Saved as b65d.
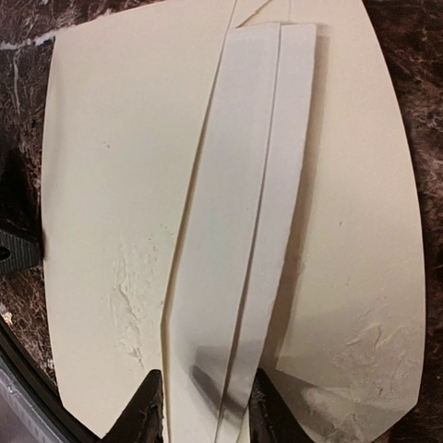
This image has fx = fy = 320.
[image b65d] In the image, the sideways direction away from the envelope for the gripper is right.
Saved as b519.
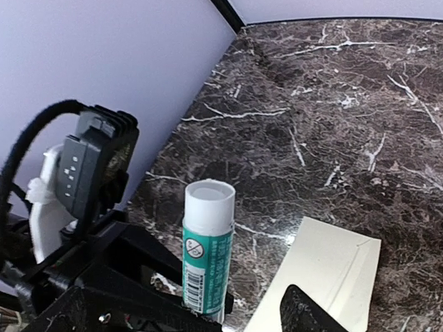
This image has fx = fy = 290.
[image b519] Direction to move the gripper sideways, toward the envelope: right.
